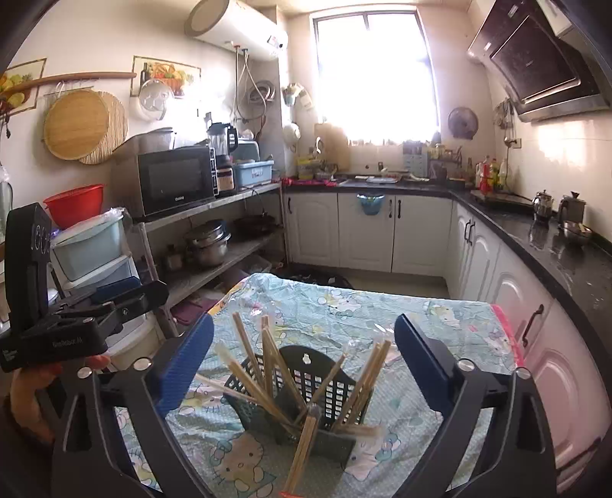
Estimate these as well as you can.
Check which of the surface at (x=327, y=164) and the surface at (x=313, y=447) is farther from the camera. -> the surface at (x=327, y=164)
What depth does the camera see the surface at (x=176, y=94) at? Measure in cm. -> 109.1 cm
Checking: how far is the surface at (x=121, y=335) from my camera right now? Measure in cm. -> 70.8 cm
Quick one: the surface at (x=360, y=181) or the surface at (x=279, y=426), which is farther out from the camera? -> the surface at (x=360, y=181)
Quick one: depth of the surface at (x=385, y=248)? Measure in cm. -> 163.6 cm
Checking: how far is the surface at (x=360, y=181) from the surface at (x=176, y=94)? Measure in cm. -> 149.6 cm
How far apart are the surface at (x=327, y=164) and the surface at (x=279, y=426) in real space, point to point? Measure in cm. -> 206.5 cm
